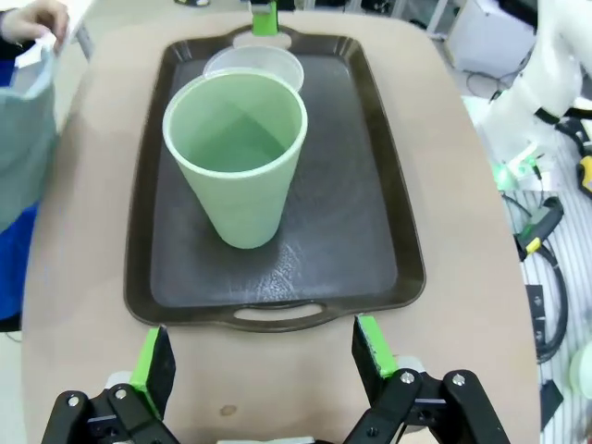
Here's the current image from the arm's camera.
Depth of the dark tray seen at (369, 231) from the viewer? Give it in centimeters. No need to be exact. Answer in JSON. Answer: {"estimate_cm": 35}
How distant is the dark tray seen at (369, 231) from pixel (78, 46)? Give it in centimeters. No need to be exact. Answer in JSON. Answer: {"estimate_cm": 243}
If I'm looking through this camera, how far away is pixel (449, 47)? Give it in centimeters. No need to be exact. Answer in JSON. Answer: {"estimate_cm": 177}
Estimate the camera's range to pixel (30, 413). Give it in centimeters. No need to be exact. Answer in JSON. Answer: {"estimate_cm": 24}
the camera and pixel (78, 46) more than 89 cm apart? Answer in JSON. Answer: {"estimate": true}
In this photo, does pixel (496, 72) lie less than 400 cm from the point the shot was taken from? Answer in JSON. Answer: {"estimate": true}
